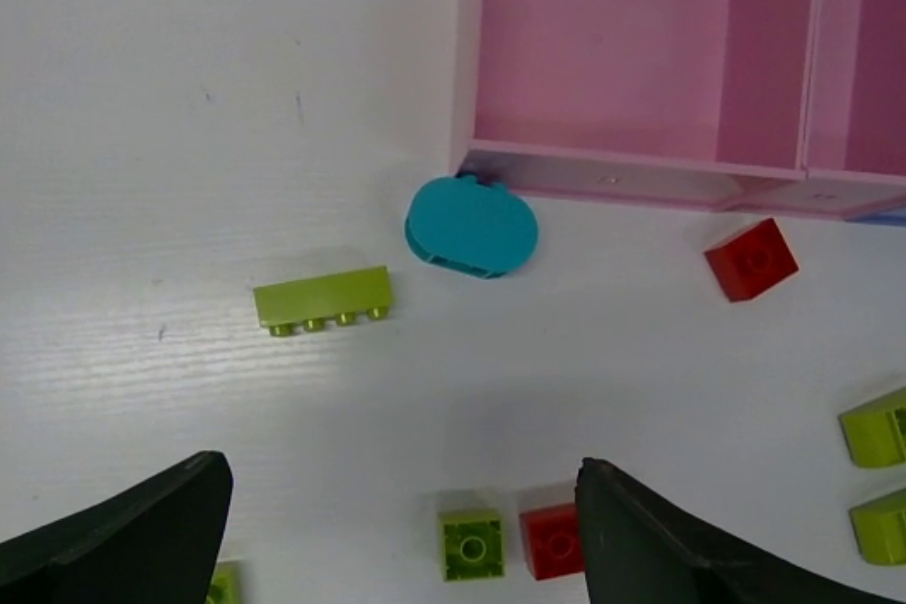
From this camera angle, which side of the long lime green brick at pixel (309, 302) should you avoid searching to find the small lime green brick at pixel (905, 526): left or right? Answer in JSON.
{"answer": "left"}
Scanning the photo from top to bottom, do you reach the long lime green brick at pixel (309, 302) before the small lime green brick at pixel (905, 526)? Answer in JSON.
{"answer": "yes"}
A hand sweeping in sideways from the right side of the frame would come level with which one first, the small lime green brick at pixel (905, 526) or the long lime green brick at pixel (309, 302)? Answer in JSON.
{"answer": "the small lime green brick"}
Should a planner that only sees the left half of the picture be able to grasp the narrow pink bin at pixel (654, 91)? Answer in JSON.
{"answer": "no"}
